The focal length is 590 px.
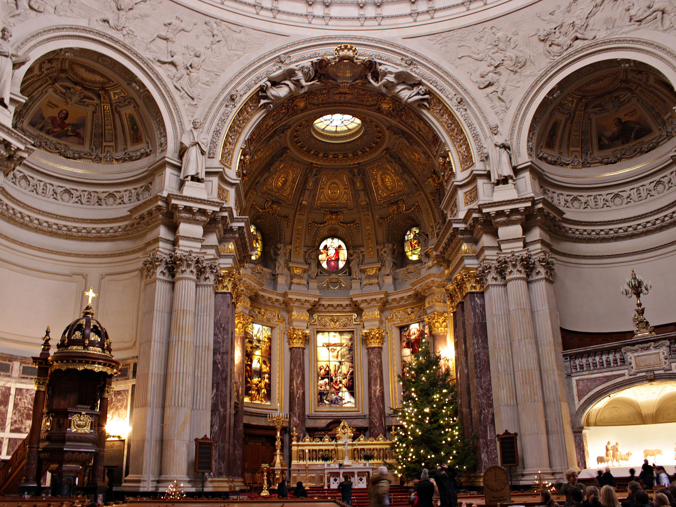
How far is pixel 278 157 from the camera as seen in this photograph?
27825 mm

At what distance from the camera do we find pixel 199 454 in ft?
55.0

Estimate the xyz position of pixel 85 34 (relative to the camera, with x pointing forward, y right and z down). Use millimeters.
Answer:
(18960, -8143, -7082)

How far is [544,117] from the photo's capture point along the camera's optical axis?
2169cm

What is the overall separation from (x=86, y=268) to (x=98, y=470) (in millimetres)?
7539

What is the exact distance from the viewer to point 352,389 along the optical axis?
91.5 feet

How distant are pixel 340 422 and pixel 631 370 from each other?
525 inches

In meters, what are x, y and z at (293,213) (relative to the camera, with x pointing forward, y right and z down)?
(29.77, -2.26, -2.03)

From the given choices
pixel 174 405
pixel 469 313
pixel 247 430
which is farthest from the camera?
pixel 247 430

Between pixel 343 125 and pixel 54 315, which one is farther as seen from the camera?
pixel 343 125

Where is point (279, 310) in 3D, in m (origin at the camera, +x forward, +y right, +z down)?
(28.33, -2.81, 2.74)

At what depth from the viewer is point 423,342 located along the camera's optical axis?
21463mm

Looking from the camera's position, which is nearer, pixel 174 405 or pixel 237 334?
pixel 174 405

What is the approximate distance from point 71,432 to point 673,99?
20815 mm

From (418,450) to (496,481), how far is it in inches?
337

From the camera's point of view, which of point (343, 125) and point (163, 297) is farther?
point (343, 125)

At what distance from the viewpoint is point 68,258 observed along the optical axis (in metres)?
19.7

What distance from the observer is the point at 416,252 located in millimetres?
29255

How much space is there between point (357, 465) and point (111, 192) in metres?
13.1

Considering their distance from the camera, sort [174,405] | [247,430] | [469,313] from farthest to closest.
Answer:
[247,430] → [469,313] → [174,405]

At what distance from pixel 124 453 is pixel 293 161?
617 inches

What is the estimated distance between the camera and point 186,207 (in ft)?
61.3

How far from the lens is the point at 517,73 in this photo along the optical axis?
21.9 metres
